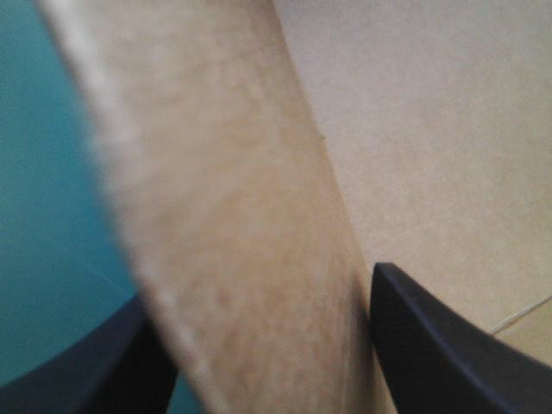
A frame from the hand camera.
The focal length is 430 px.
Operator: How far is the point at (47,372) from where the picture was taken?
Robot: It's about 7.2 cm away.
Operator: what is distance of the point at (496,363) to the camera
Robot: 7.0 cm from the camera.
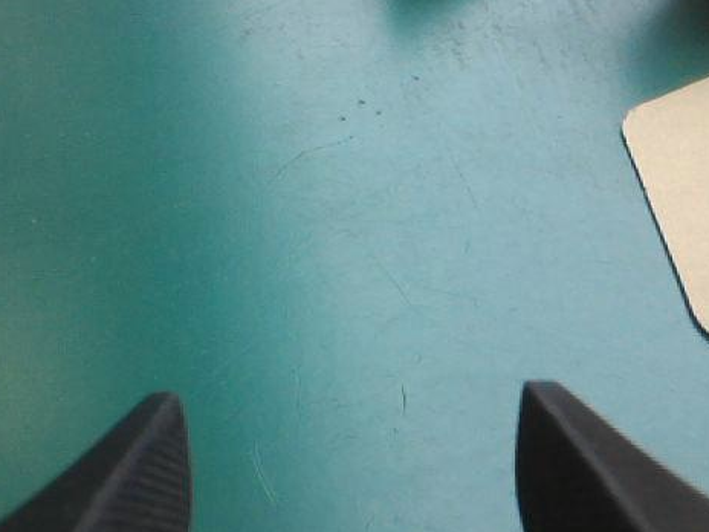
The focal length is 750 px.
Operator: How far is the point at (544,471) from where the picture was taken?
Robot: It's about 10.5 cm away.
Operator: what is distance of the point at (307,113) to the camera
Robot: 34.1 cm from the camera.
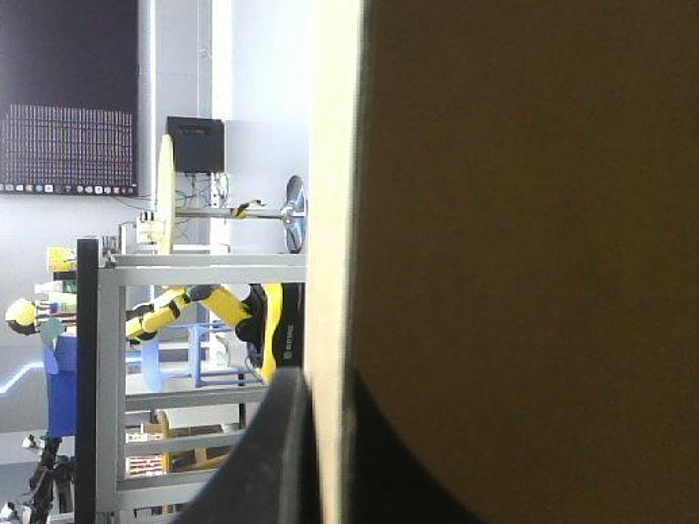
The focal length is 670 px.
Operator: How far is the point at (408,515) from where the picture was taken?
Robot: It's about 7.4 cm away.
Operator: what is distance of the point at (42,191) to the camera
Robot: 433.1 cm from the camera.
